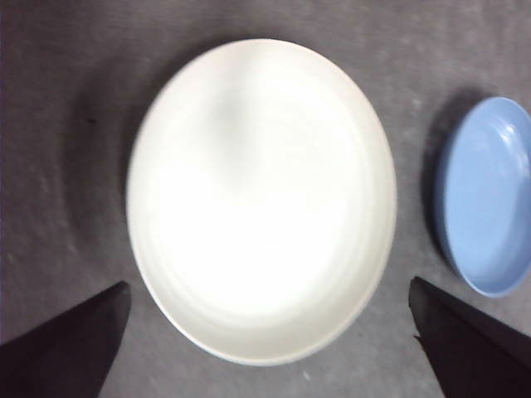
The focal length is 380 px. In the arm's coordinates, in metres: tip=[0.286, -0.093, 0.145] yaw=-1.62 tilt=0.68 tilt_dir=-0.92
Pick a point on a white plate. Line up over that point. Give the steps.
White plate: pixel (262, 188)
Going straight down, the gripper lands at: (171, 260)
Offset right in the picture ~ 0.067 m
Offset up in the picture ~ 0.045 m
Picture right, in the arm's axes = (cos(yaw), sin(yaw)) = (cos(-1.62), sin(-1.62)) = (-0.049, -0.999)
Picture up, in the arm's axes = (-sin(yaw), cos(yaw)) = (0.999, -0.049)
Move = offset right * picture right + offset up * picture up = 0.067 * (-0.049, -0.999) + 0.045 * (0.999, -0.049) = (0.042, -0.069) m
Goal = tip + move = (0.286, -0.093) + (0.042, -0.069) = (0.328, -0.162) m
Length of the move = sqrt(0.042**2 + (-0.069)**2) = 0.081 m
Already lined up (within 0.02 m)? 0.081 >= 0.02, so no
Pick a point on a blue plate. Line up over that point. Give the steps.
Blue plate: pixel (484, 176)
Going straight down, the gripper lands at: (171, 260)
Offset right in the picture ~ 0.335 m
Offset up in the picture ~ 0.070 m
Picture right, in the arm's axes = (cos(yaw), sin(yaw)) = (cos(-1.62), sin(-1.62)) = (-0.049, -0.999)
Picture up, in the arm's axes = (-sin(yaw), cos(yaw)) = (0.999, -0.049)
Move = offset right * picture right + offset up * picture up = 0.335 * (-0.049, -0.999) + 0.070 * (0.999, -0.049) = (0.054, -0.338) m
Goal = tip + move = (0.286, -0.093) + (0.054, -0.338) = (0.340, -0.431) m
Length of the move = sqrt(0.054**2 + (-0.338)**2) = 0.342 m
Already lined up (within 0.02 m)? 0.342 >= 0.02, so no
